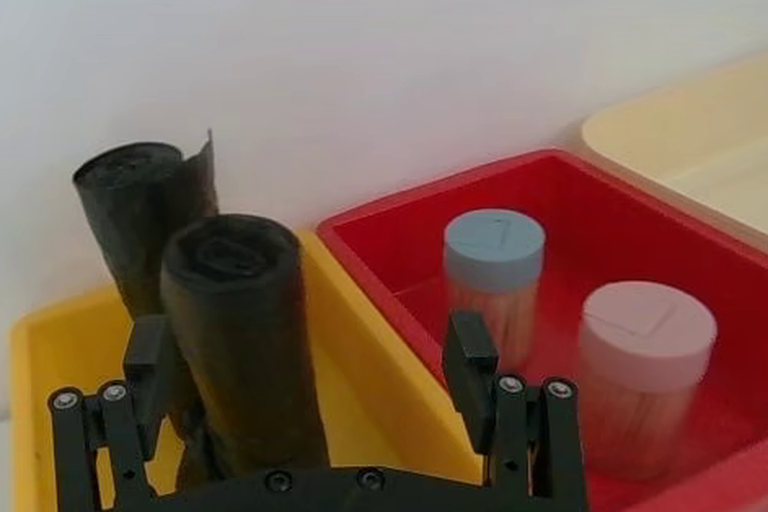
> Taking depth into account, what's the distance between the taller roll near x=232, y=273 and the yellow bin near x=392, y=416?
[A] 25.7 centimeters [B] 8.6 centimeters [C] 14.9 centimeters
C
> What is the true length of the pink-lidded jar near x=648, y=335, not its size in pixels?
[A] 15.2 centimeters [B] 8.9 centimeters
B
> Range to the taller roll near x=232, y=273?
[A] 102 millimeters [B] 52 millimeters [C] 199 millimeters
C
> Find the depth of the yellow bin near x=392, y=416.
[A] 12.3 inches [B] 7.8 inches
A
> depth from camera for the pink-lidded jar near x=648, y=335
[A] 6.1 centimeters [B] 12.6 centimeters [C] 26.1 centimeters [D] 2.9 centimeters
C
